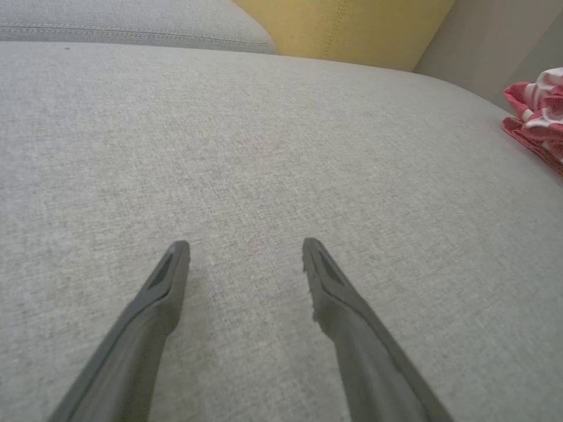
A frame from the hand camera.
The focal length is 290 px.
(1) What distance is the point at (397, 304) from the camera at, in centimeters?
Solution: I'd estimate 12.8 centimeters.
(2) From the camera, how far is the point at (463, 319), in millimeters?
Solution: Close to 137 millimeters.
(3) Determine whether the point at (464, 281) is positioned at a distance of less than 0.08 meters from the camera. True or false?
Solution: False.
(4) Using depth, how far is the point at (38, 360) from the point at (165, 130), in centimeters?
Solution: About 12.2 centimeters, straight-line.
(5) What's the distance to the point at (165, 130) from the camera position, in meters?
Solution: About 0.155 meters from the camera.
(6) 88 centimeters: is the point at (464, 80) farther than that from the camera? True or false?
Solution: False.
